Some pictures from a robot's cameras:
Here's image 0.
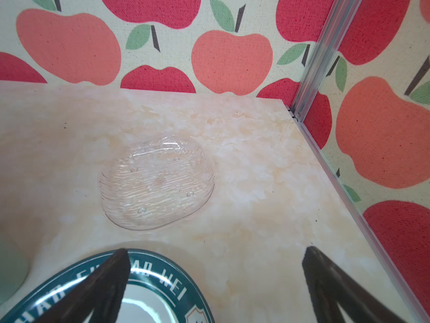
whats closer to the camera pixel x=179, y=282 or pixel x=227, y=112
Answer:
pixel x=179, y=282
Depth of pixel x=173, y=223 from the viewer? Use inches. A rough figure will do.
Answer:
9 inches
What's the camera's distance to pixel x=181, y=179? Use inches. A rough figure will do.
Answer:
10 inches
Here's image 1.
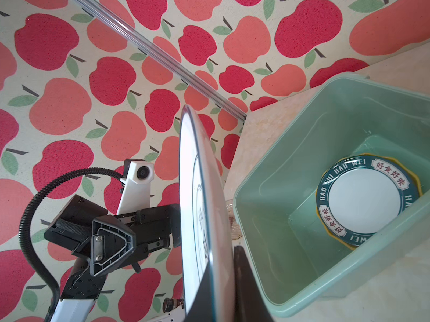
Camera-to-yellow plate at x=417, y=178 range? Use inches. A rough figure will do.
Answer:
12 inches
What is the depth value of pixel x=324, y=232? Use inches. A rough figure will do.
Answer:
17 inches
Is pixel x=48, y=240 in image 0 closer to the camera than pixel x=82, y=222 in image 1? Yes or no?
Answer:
yes
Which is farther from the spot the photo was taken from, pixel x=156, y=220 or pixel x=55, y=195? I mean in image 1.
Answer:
pixel x=55, y=195
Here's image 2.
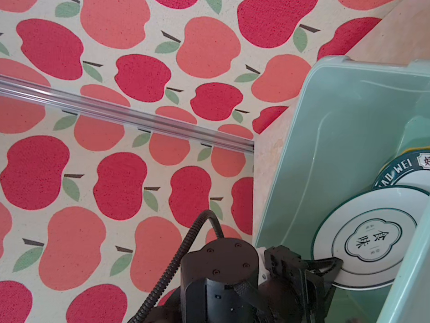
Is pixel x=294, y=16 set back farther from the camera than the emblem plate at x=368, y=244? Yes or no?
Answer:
yes
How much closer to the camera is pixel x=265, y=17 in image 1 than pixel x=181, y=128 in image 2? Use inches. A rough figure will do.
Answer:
20 inches
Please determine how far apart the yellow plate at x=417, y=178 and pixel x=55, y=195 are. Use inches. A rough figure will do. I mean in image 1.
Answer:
37 inches
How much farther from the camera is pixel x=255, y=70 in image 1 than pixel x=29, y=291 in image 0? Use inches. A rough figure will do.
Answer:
20 inches
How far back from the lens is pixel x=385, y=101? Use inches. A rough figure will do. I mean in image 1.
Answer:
11 inches
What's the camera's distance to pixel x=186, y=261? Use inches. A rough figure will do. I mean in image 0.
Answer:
8 inches
